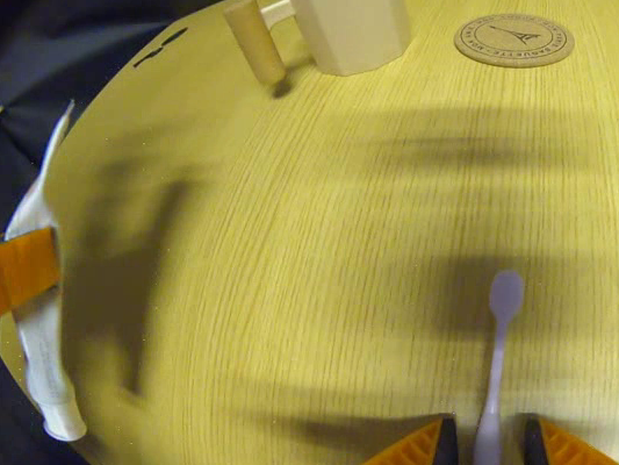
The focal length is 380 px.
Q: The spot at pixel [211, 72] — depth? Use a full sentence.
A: The spot at pixel [211, 72] has a depth from the camera of 36.8 centimetres.
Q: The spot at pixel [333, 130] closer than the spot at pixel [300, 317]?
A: no
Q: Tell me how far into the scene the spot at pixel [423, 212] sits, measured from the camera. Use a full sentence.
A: The camera is separated from the spot at pixel [423, 212] by 17.9 centimetres.
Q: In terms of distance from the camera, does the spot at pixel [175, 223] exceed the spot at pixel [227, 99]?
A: no
